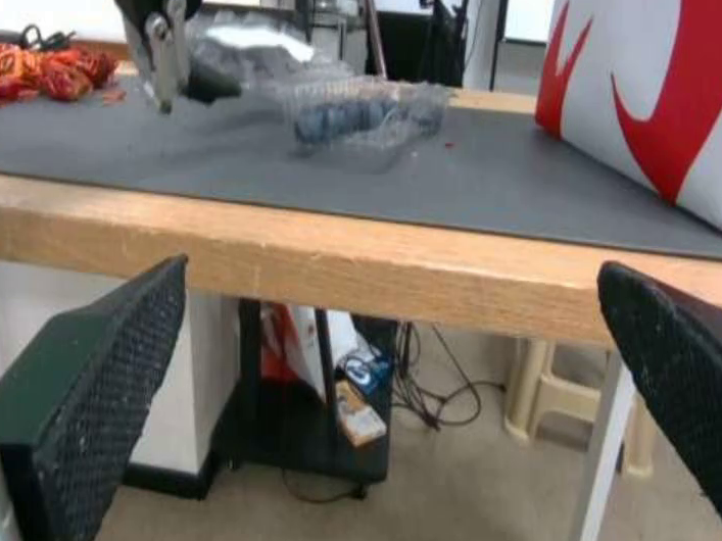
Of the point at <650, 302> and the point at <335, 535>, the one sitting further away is the point at <335, 535>.
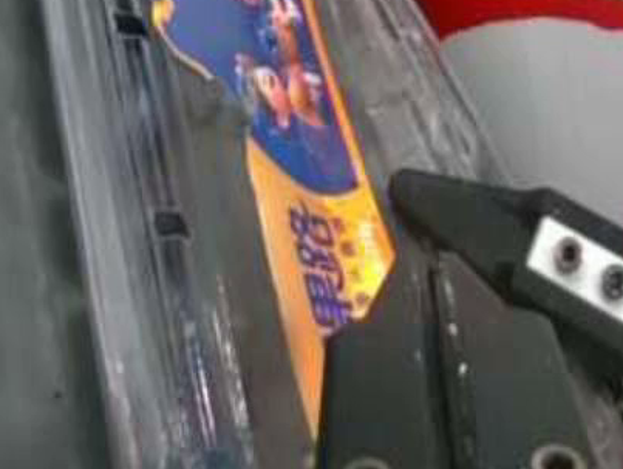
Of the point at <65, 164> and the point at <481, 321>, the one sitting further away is the point at <65, 164>.
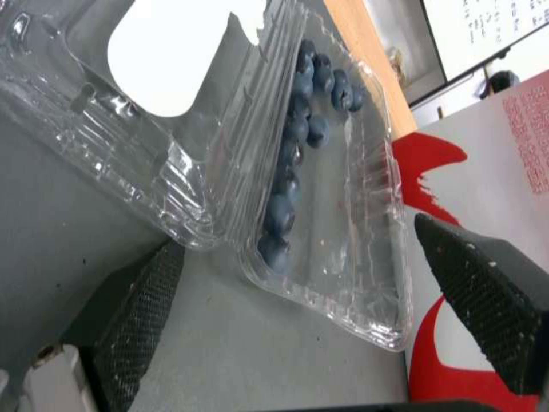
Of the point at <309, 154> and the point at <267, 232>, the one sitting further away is the point at <309, 154>.
